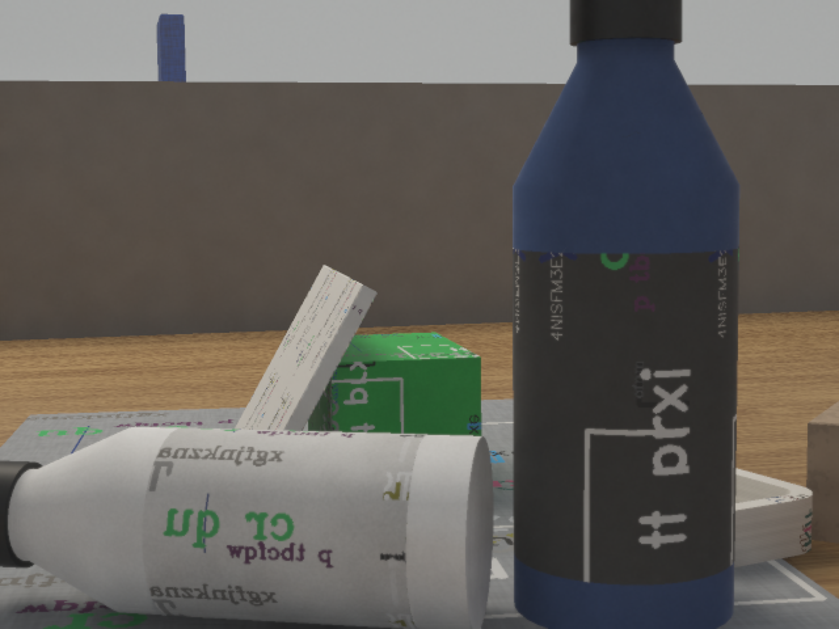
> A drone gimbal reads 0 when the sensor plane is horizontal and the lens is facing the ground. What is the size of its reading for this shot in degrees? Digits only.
84
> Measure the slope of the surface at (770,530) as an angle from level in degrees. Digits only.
90
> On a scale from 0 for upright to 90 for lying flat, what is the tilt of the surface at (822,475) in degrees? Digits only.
0
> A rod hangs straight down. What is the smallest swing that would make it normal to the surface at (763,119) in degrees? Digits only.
90
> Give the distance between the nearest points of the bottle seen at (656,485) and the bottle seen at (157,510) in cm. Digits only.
0.6
